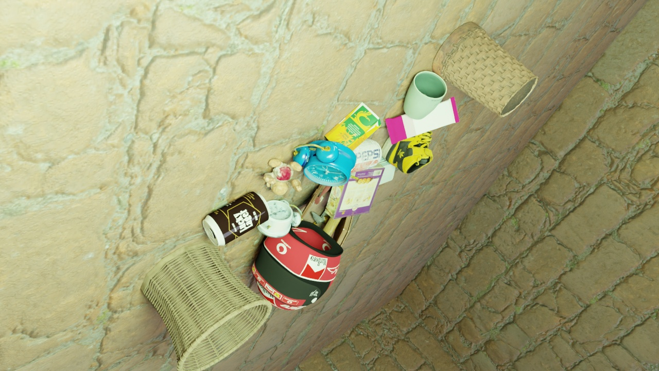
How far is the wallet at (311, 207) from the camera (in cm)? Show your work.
Endpoints: (323, 185), (305, 220)
Real span ≈ 9.8 cm
Span in pixels = sqrt((323 - 305)^2 + (220 - 185)^2) = 39 px
Focal length ≈ 470 px
Distance = focal length * real span / span in pixels = 470 * 9.8 / 39 = 118.1 cm
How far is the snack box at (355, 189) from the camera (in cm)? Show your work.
Endpoints: (327, 213), (384, 168)
Real span ≈ 19.5 cm
Span in pixels = sqrt((384 - 327)^2 + (213 - 168)^2) = 73 px
Distance = focal length * real span / span in pixels = 470 * 19.5 / 73 = 125.5 cm
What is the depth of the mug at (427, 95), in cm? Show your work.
Endpoints: (435, 73), (412, 118)
Real span ≈ 12.6 cm
Span in pixels = sqrt((435 - 412)^2 + (118 - 73)^2) = 51 px
Distance = focal length * real span / span in pixels = 470 * 12.6 / 51 = 116.1 cm
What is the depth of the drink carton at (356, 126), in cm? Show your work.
Endpoints: (327, 140), (366, 104)
Real span ≈ 11.9 cm
Span in pixels = sqrt((366 - 327)^2 + (140 - 104)^2) = 53 px
Distance = focal length * real span / span in pixels = 470 * 11.9 / 53 = 105.5 cm
